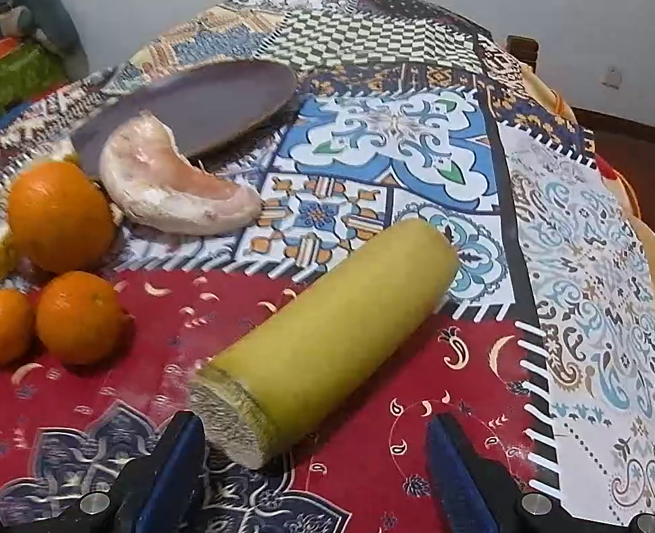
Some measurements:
Find which of point x=493, y=262 and point x=628, y=78 lies farther from the camera. Answer: point x=628, y=78
Point x=61, y=502: less than 20 centimeters from camera? (Y/N) Answer: Y
Find which of point x=360, y=464 and point x=436, y=225 lies farther from the camera. Answer: point x=436, y=225
Estimate the camera's range to point x=91, y=84. [cm] Answer: 42.2 centimeters
If I'm looking through this camera, how far away is point x=603, y=283? [cm] Answer: 18.6 centimeters
